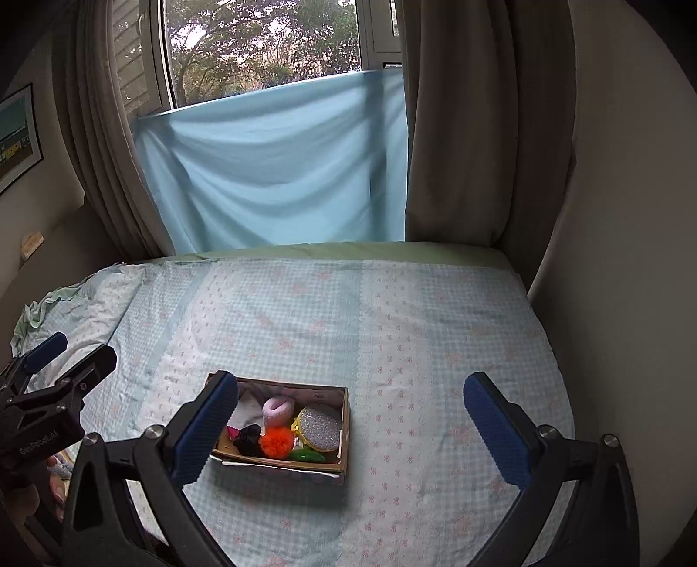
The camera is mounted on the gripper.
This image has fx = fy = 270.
In the comparison between the point at (x=191, y=187) and the orange pom-pom at (x=275, y=441), the closer to the camera is the orange pom-pom at (x=275, y=441).
Of the silver glitter pouch at (x=321, y=428) and the point at (x=274, y=134), the more distant from the viewpoint is the point at (x=274, y=134).
In this image, the depth of the pink scrunchie at (x=278, y=410) is roughly 49.4 centimetres.
Between the black scrunchie at (x=247, y=437) and the point at (x=350, y=318), the greater distance from the camera belongs to the point at (x=350, y=318).
The range from the camera to the point at (x=231, y=117) is 83.1 centimetres.
As far as I can tell, the cardboard box at (x=344, y=432) is 44.2 centimetres from the camera.
